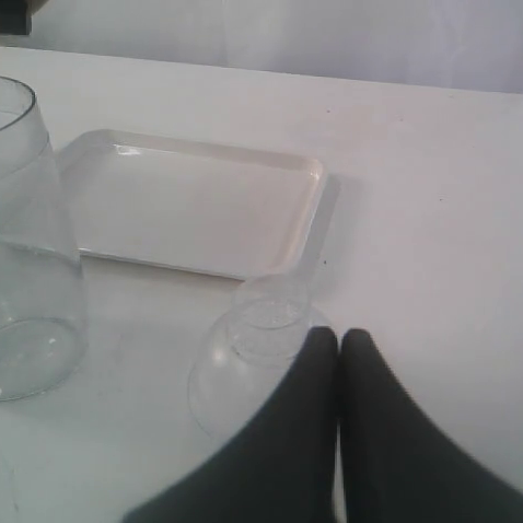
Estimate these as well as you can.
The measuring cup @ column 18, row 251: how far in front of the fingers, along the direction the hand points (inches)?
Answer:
5.7
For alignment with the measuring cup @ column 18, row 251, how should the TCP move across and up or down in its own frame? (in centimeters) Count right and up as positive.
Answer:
[-15.1, -2.2]
